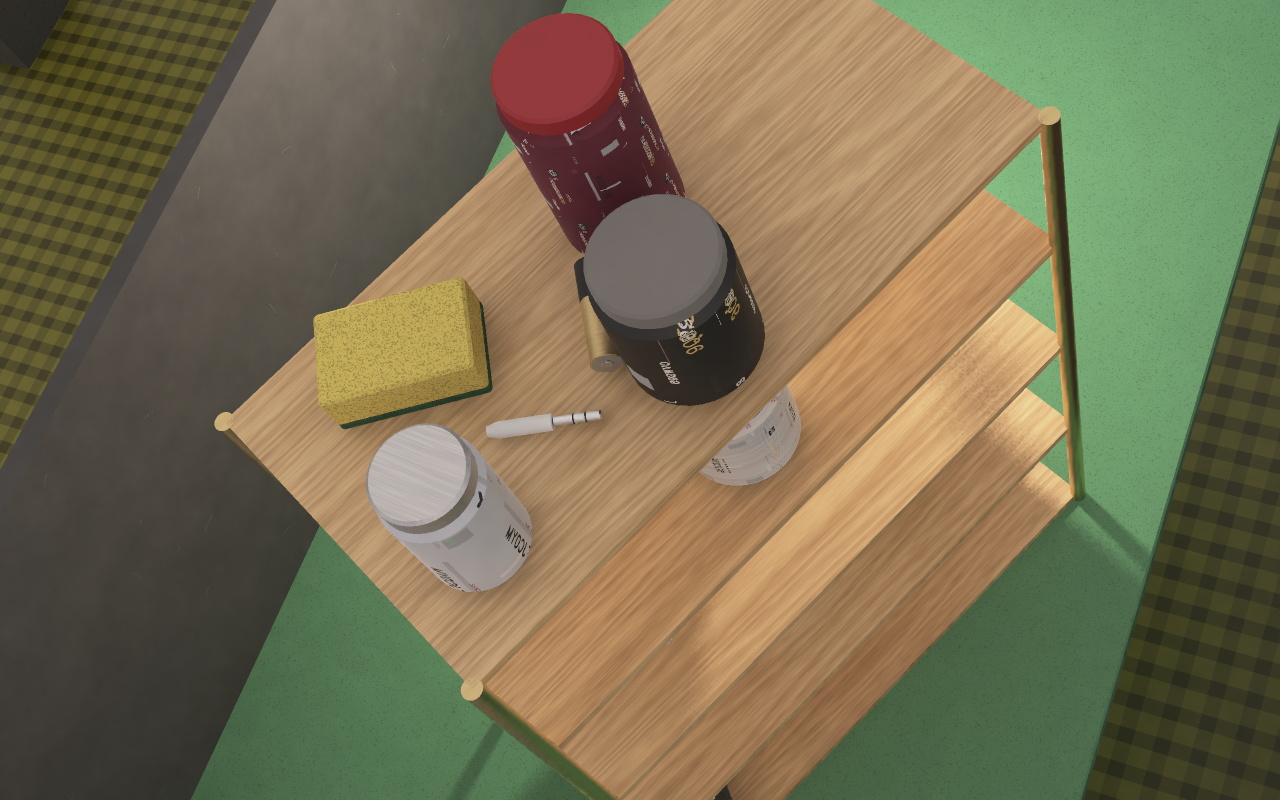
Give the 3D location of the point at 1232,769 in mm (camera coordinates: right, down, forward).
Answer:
(748, 467, 2166)

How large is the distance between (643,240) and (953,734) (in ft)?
2.355

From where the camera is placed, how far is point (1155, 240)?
5.325 ft

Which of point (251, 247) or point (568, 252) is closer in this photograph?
point (568, 252)

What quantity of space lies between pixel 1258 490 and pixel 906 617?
0.993 m

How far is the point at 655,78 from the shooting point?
110.2cm

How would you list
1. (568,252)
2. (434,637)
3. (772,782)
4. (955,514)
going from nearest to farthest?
(434,637), (568,252), (955,514), (772,782)

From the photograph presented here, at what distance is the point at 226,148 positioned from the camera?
1445 millimetres

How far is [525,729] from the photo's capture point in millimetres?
1018

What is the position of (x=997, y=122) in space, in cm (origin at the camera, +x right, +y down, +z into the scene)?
(21.3, -16.6, 102.3)

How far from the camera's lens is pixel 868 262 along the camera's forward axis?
3.296 ft

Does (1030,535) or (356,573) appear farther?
(356,573)

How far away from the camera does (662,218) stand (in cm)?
92.3

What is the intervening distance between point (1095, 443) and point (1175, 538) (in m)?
0.832

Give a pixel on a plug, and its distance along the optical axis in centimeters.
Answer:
[539,423], 100.3 centimeters

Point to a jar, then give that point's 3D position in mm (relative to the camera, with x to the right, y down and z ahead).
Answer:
(674,299), at (18, -53, 900)

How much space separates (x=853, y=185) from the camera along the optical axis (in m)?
1.030

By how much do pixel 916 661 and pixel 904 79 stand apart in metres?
0.626

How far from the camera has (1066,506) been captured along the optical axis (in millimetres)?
1533
